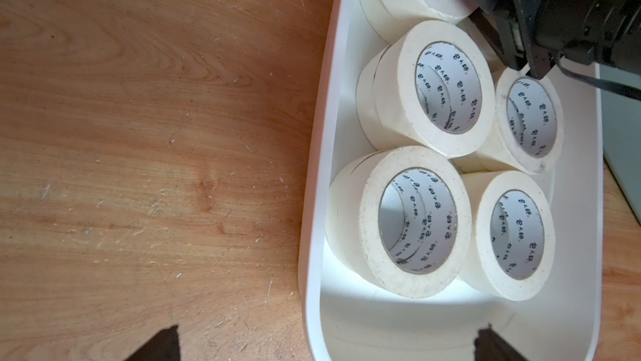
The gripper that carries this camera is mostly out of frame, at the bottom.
Fingertips to the tape at x=398, y=219: how far? No need to be exact. -> about 23 centimetres
